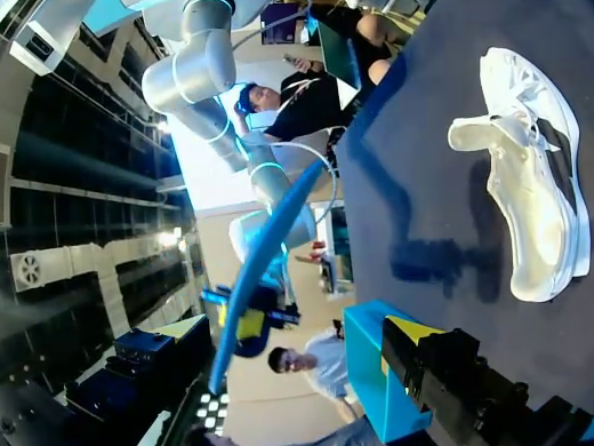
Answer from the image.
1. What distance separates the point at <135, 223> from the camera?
~417.7 centimeters
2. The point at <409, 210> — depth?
~54.1 centimeters
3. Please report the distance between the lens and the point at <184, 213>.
~560.1 centimeters
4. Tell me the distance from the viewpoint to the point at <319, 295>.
~249.8 centimeters
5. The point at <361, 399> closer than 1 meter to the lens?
Yes
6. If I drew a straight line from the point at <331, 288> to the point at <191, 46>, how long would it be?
~179.8 centimeters
